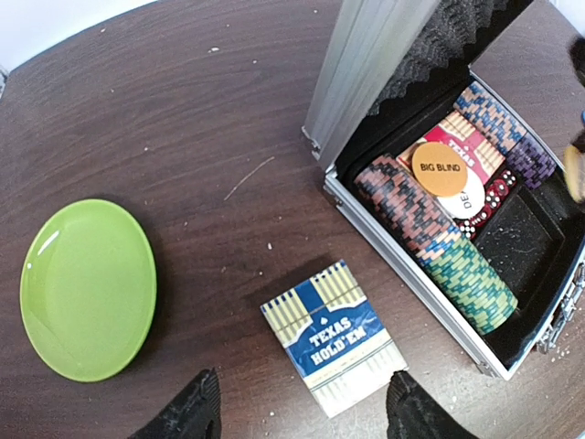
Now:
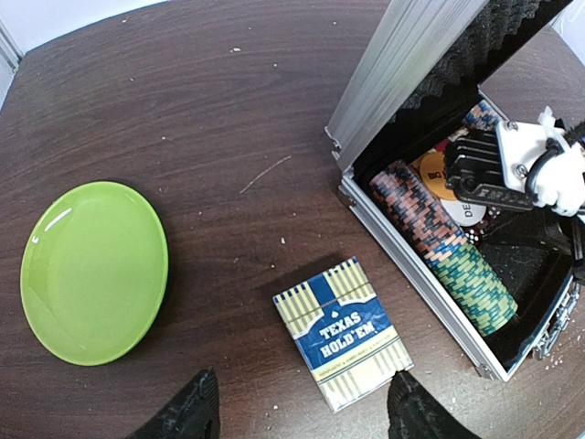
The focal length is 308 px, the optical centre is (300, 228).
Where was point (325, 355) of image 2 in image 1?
[316, 362]
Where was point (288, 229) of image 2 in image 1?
[274, 233]
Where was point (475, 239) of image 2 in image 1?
[472, 230]
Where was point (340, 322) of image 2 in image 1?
[330, 328]
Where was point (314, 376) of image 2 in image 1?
[307, 383]
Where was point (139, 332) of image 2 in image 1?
[134, 347]
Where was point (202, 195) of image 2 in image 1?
[187, 204]
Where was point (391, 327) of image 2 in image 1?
[384, 331]
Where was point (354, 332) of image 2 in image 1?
[344, 338]
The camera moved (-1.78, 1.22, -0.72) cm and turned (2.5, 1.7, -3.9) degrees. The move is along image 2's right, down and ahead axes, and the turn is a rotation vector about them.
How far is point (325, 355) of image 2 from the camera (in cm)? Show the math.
In image 1: (316, 362)
Lens distortion: too large to triangulate
Estimated depth ≈ 19.1 cm
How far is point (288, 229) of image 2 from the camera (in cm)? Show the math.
In image 1: (274, 233)
Lens distortion: small
With the camera's turn undone = (274, 233) rotated by (-2.5, -1.7, 3.9) degrees = (264, 244)
Disparity in x = 264 − 288 = -24 px
Pixels from centre = 264 − 300 = -36 px
Depth = (focal length × move right − pixels from centre × move ahead) / disparity = (308 × (-1.78) − (-36) × (-0.72)) / (-24) = (-548.24 − 25.92) / (-24) = -574.16 / (-24) = 23.9 cm
